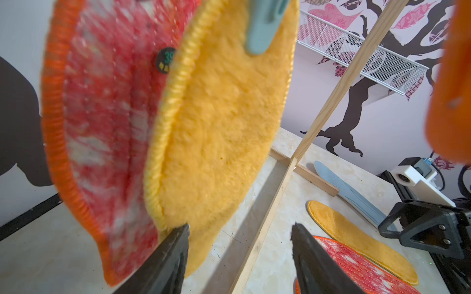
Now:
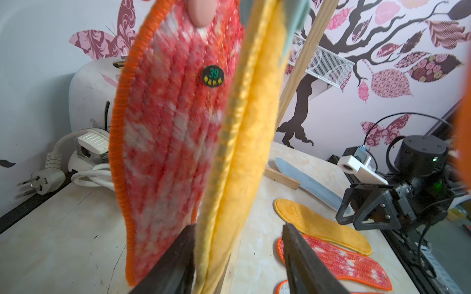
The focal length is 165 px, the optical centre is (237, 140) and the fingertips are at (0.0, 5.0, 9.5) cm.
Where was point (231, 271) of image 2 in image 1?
[258, 246]
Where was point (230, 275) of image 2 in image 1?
[257, 249]
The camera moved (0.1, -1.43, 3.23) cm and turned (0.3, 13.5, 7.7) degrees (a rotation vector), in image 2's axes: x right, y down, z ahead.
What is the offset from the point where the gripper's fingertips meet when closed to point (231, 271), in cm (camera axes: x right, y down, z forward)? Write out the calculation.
Match in image 1: (258, 246)
Lens distortion: small
Corrected for the turn = (258, 246) rotated by (-0.3, -13.5, -7.7) degrees = (233, 245)
Parallax in y = 245 - 271 = -26 px
Pixels from centre = 245 - 140 = 105 px
Depth = (focal length * move down - pixels from centre * move ahead) / parallax = (165 * (-1.43) - 105 * 3.23) / (-26) = (-235.95 - 339.15) / (-26) = -575.1 / (-26) = 22.1 cm
Right of the camera ≈ -0.8 cm
Down from the camera ≈ 16.5 cm
From the fingertips = (right, down, depth) - fingertips = (-0.8, 16.5, 22.1) - (0.0, 5.0, 9.5) = (-0.8, 11.5, 12.6) cm
If I closed now, would that point be between the fingertips? no
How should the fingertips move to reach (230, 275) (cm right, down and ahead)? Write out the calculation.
Match in image 1: (257, 249)
Lens distortion: small
Corrected for the turn = (257, 249) rotated by (-0.3, -13.5, -7.7) degrees = (232, 248)
Parallax in y = 248 - 275 = -27 px
Pixels from centre = 248 - 140 = 108 px
Depth = (focal length * move down - pixels from centre * move ahead) / parallax = (165 * (-1.43) - 108 * 3.23) / (-27) = (-235.95 - 348.84) / (-27) = -584.79 / (-27) = 21.7 cm
Right of the camera ≈ -0.9 cm
Down from the camera ≈ 16.7 cm
From the fingertips = (right, down, depth) - fingertips = (-0.9, 16.7, 21.7) - (0.0, 5.0, 9.5) = (-0.9, 11.7, 12.2) cm
If I closed now, would that point be between the fingertips? no
